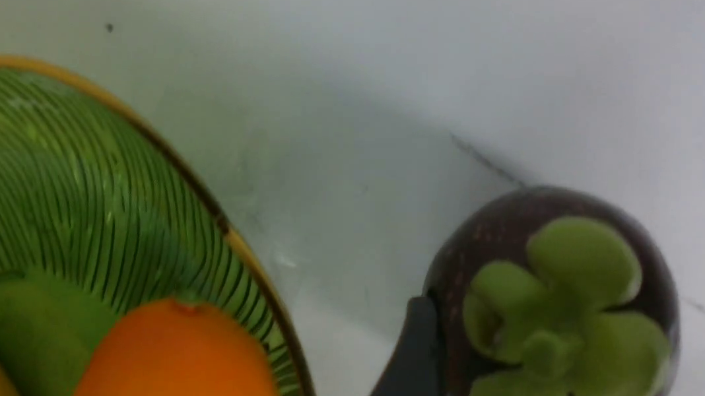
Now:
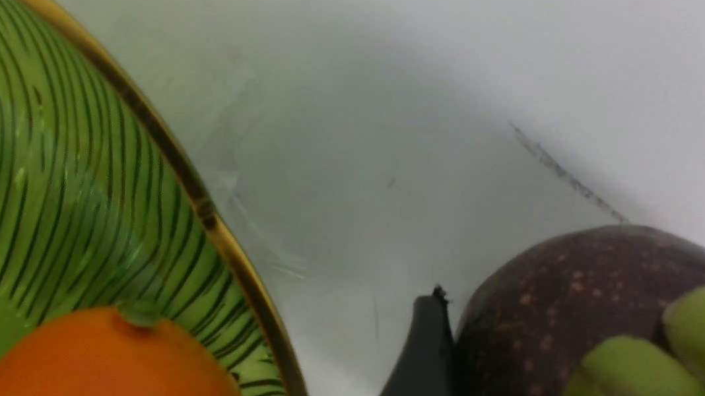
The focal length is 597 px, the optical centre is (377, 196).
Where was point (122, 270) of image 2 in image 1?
[184, 278]
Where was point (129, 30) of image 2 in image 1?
[171, 105]
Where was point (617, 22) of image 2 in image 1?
[518, 46]
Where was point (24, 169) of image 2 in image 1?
[111, 212]
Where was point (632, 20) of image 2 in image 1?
[528, 43]
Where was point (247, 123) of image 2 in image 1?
[259, 160]
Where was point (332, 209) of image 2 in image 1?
[326, 215]
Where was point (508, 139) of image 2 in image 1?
[448, 146]
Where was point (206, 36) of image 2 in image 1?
[224, 102]
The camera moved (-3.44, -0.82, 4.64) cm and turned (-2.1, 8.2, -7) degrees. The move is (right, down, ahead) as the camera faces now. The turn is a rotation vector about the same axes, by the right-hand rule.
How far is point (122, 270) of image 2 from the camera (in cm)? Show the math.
Same point in image 1: (184, 278)
Lens distortion: small
Without the rotation = (184, 278) rotated by (2.1, -8.2, 7) degrees = (78, 229)
Parallax in x = 78 − 122 = -44 px
Pixels from centre = 78 − 377 = -299 px
Depth = (focal length × move right − pixels from centre × move ahead) ÷ parallax = (597 × (-3.44) − (-299) × 4.64) ÷ (-44) = (-2053.68 − (-1387.36)) ÷ (-44) = -666.32 ÷ (-44) = 15.1 cm
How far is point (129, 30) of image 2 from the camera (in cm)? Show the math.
Same point in image 1: (171, 105)
Lens distortion: small
Without the rotation = (171, 105) rotated by (2.1, -8.2, 7) degrees = (83, 44)
Parallax in x = 83 − 129 = -46 px
Pixels from centre = 83 − 377 = -294 px
Depth = (focal length × move right − pixels from centre × move ahead) ÷ parallax = (597 × (-3.44) − (-294) × 4.64) ÷ (-46) = (-2053.68 − (-1364.16)) ÷ (-46) = -689.52 ÷ (-46) = 15.0 cm
